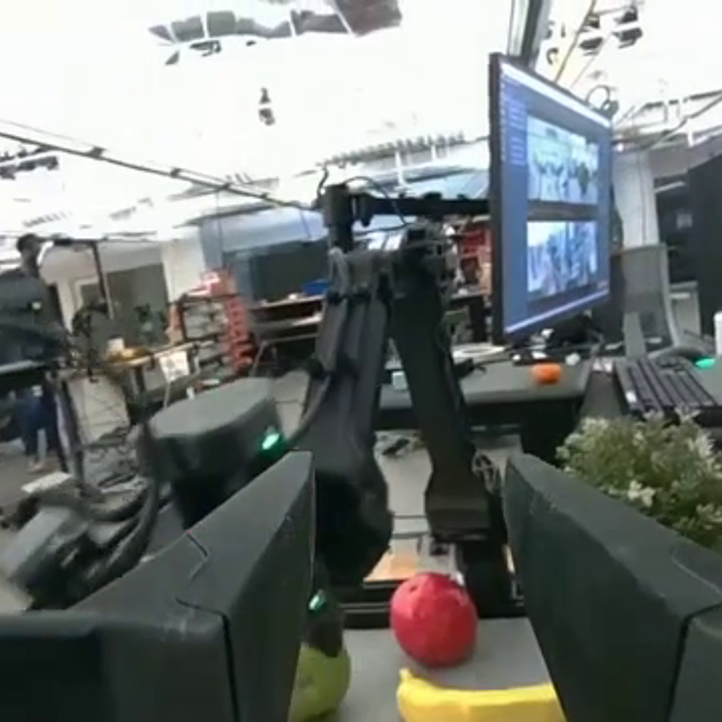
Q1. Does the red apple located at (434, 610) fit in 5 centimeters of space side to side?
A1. No

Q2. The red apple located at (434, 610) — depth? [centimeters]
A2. Estimated at 59.1 centimeters.

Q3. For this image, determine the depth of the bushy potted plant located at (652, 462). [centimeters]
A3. About 51.2 centimeters.

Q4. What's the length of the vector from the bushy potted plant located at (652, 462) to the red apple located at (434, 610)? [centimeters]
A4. Just about 23.3 centimeters.

